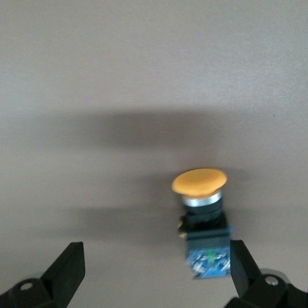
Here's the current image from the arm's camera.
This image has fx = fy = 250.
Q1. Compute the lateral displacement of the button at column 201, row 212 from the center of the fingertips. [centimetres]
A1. 3.2 centimetres to the right

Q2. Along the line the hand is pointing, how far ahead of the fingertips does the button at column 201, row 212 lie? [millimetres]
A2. 22 millimetres

